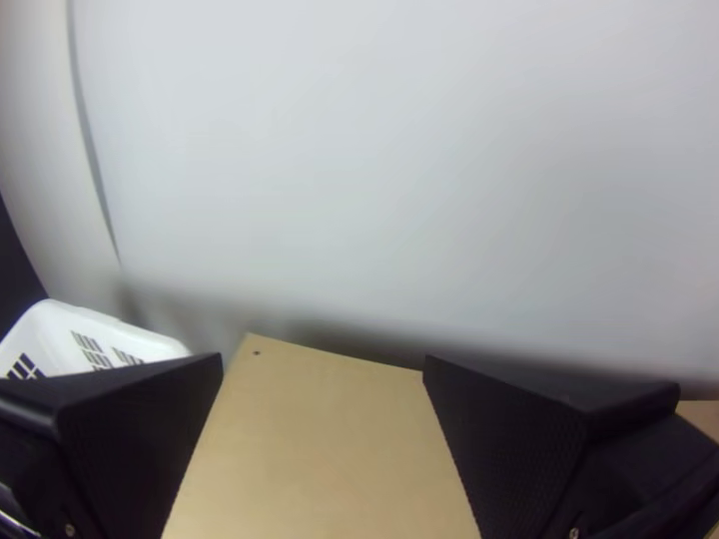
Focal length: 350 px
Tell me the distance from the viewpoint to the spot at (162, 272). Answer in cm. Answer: 57.3 centimetres
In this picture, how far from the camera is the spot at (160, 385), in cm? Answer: 6.5 centimetres
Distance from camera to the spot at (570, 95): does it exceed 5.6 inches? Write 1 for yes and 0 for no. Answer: 1
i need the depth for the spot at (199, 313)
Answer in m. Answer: 0.617 metres
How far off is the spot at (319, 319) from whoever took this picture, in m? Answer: 0.540 metres
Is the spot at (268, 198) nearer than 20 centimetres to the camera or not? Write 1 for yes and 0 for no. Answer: 0
